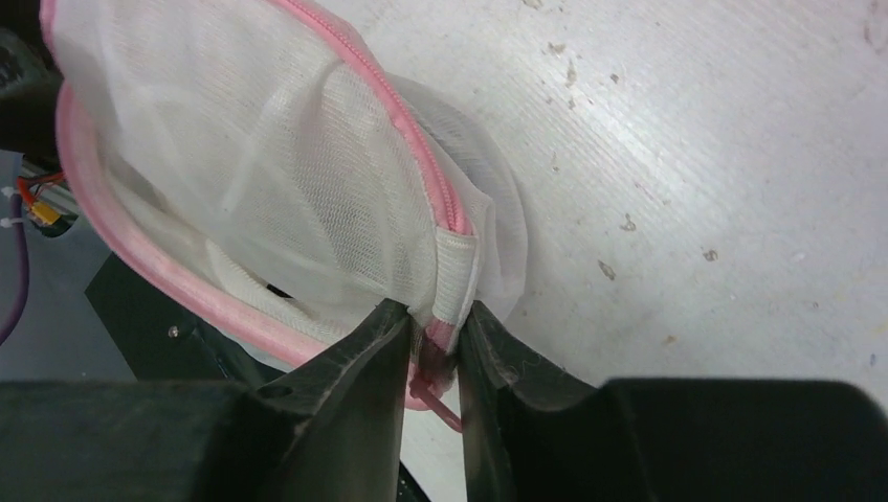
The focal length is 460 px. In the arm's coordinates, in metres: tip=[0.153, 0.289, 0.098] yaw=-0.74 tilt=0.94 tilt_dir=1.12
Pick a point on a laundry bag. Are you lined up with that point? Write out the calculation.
Laundry bag: pixel (288, 182)
Where the gripper would land if lowered straight down: (431, 305)
Gap right in the picture ≈ -0.044 m
Gap up in the picture ≈ 0.041 m
Picture right, in the arm's axes = (cos(yaw), sin(yaw)) = (cos(-0.74), sin(-0.74)) = (0.738, -0.674)
Picture up, in the arm's axes = (-sin(yaw), cos(yaw)) = (0.674, 0.738)
Move = gap right × picture right + gap up × picture up = -0.044 × (0.738, -0.674) + 0.041 × (0.674, 0.738) = (-0.005, 0.060) m
New position = tip + move = (0.153, 0.289) + (-0.005, 0.060) = (0.148, 0.349) m
Length of the move = √((-0.005)² + 0.060²) = 0.060 m
Lined up (within 0.02 m)? 0.060 ≥ 0.02, so no
